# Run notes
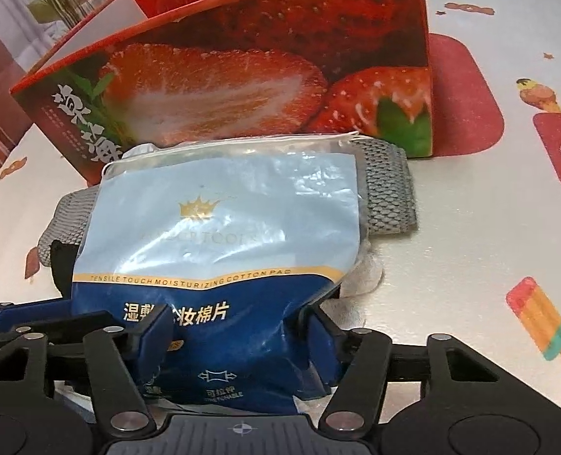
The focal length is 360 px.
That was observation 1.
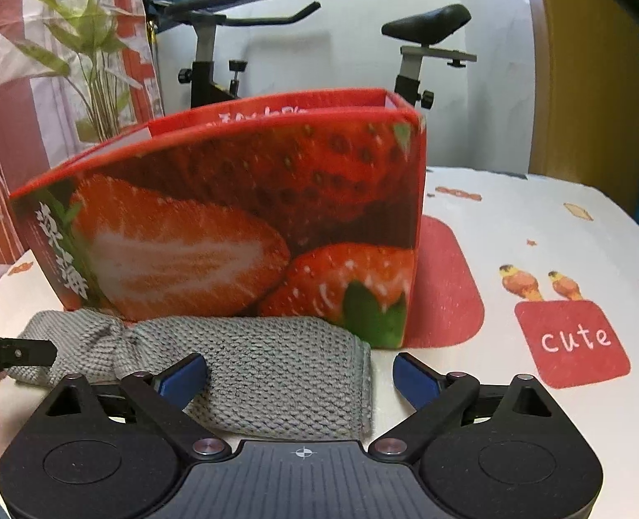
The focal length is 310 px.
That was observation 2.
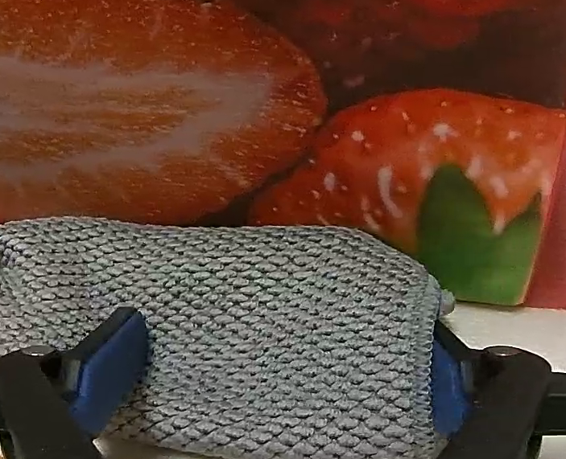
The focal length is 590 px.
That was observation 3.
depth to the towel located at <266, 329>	14.4 centimeters
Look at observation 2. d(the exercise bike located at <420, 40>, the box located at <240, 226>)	77.7 centimeters
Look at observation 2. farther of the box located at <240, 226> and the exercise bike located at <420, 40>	the exercise bike
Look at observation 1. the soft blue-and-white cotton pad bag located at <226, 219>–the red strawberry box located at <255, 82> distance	8.9 centimeters
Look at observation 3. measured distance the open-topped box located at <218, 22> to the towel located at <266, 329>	7.4 centimeters
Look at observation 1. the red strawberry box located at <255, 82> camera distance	20.0 centimeters
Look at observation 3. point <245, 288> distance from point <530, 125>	8.0 centimeters
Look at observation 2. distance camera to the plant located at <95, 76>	45.7 centimeters
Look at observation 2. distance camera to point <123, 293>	18.6 centimeters
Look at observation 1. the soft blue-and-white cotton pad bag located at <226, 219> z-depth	16.4 centimeters
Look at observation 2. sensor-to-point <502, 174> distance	42.9 centimeters
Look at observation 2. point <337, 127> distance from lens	10.9 centimeters
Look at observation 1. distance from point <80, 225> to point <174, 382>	17.5 centimeters
